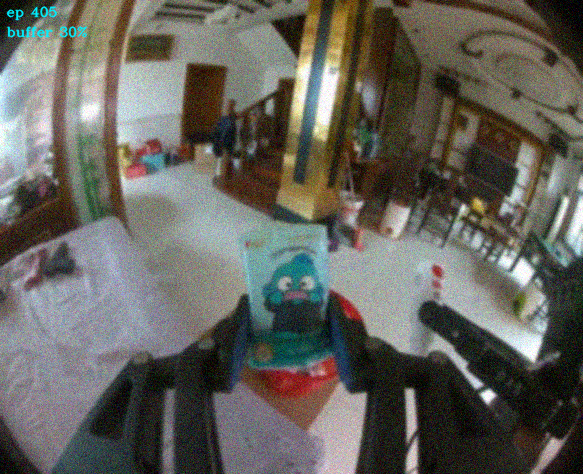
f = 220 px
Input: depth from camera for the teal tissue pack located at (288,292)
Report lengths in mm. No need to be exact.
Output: About 97 millimetres.
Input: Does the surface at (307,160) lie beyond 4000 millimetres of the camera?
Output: Nope.
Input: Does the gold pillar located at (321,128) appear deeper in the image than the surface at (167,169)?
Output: Nope.
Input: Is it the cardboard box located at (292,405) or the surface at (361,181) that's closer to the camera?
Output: The cardboard box located at (292,405) is nearer.
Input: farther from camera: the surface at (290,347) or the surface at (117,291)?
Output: The surface at (117,291), I'd say.
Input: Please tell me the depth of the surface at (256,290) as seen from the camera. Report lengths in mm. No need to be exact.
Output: Depth: 97 millimetres.
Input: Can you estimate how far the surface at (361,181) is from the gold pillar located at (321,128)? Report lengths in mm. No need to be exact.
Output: Roughly 979 millimetres in a straight line.
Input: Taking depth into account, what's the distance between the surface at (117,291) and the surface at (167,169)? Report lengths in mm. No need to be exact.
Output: approx 3883 millimetres
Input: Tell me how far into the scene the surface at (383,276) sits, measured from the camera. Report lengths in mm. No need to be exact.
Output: It's 1806 millimetres away.
